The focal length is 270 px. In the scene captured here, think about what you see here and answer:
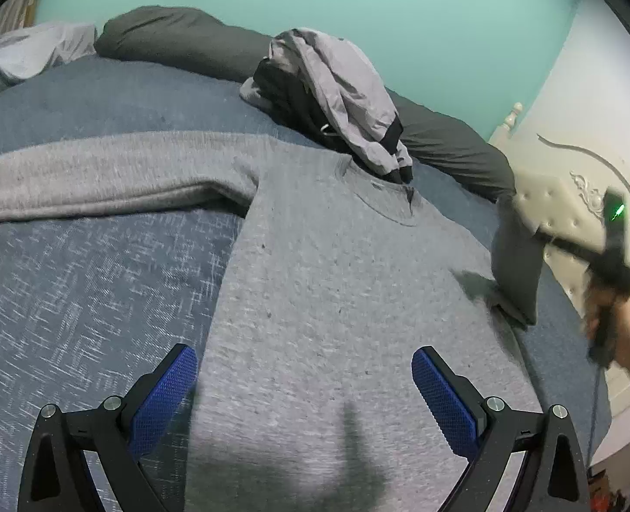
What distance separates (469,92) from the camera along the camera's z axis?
3.295 ft

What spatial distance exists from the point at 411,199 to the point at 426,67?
93.5 centimetres

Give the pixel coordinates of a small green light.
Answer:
(619,209)

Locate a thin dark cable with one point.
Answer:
(595,399)

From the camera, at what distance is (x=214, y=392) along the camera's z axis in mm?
138

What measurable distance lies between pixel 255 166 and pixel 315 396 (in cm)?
26.0

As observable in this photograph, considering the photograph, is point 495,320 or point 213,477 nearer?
point 213,477

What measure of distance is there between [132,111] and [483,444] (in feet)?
1.81

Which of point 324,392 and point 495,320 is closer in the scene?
point 324,392

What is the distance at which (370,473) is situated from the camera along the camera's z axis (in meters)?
0.14

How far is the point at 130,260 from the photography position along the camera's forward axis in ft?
0.57

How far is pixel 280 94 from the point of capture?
1.686ft

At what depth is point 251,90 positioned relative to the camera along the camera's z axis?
552 mm

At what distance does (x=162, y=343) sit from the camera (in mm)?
150

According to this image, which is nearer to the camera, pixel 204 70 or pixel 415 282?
pixel 415 282

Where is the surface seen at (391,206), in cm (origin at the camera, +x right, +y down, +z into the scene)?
(13.8, -8.9, 46.3)

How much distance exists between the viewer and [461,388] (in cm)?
7.4

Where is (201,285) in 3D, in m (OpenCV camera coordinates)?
(-0.088, 0.022, 0.195)

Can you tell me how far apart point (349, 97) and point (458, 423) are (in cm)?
60.0
